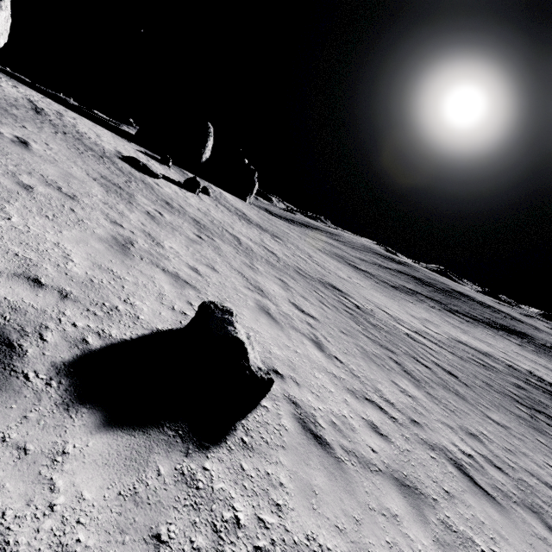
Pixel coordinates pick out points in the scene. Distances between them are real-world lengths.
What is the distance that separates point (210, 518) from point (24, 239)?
5.02 meters

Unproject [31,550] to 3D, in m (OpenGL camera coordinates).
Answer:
(-1.56, -1.76, -1.76)

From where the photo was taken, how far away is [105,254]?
18.8 feet

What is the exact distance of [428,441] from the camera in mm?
6301

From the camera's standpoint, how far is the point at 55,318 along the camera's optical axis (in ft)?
11.6

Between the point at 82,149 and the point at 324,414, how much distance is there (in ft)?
50.4

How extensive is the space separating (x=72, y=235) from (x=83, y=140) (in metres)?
13.2

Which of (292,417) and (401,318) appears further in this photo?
(401,318)

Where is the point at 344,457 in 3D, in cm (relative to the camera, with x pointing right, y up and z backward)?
(106, -281, -428)

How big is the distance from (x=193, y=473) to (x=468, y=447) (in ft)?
25.3

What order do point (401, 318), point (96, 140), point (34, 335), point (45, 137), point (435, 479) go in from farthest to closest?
point (401, 318)
point (96, 140)
point (45, 137)
point (435, 479)
point (34, 335)

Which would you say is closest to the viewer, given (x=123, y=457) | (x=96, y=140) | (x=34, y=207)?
(x=123, y=457)

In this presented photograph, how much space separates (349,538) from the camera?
3096 mm

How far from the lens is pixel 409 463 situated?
512 cm

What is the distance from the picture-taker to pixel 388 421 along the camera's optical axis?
6.16 meters

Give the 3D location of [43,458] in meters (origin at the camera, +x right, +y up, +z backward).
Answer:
(-1.86, -1.46, -2.21)

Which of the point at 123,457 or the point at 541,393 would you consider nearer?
the point at 123,457

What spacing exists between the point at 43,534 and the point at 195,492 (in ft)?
3.76

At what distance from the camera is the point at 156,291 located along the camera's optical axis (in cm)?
554

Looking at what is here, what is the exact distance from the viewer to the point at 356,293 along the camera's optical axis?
22.3m

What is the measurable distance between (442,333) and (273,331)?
21.4 m

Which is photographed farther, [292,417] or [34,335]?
[292,417]

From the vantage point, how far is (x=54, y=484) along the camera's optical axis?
2109mm
